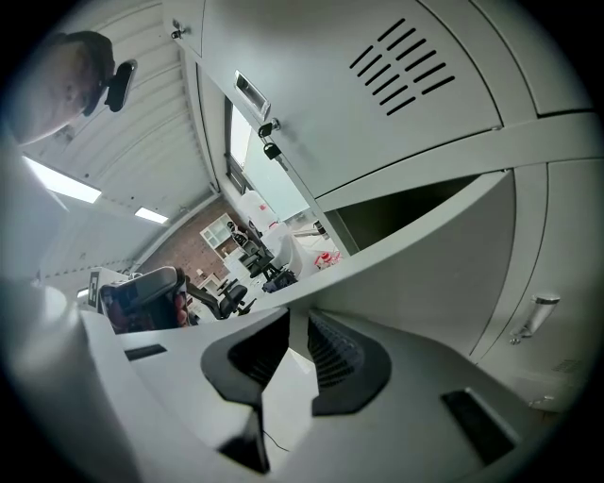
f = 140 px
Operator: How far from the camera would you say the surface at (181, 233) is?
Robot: 11.6 feet
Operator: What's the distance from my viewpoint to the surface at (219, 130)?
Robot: 5.8 feet
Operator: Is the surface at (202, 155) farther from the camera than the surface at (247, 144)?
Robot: Yes
